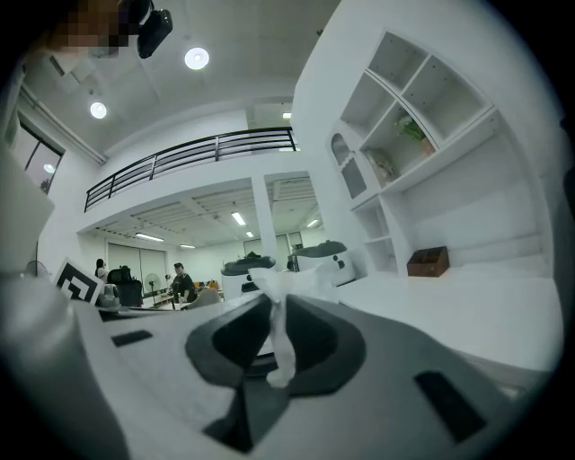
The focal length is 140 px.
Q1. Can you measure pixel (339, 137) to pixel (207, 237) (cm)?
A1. 512.2

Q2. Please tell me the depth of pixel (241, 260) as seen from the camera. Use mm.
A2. 1093

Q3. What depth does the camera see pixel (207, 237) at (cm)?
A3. 473.9

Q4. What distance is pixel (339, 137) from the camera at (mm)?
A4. 867

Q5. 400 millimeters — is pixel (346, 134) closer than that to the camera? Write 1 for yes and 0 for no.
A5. 0

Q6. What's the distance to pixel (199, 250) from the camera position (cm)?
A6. 474.4

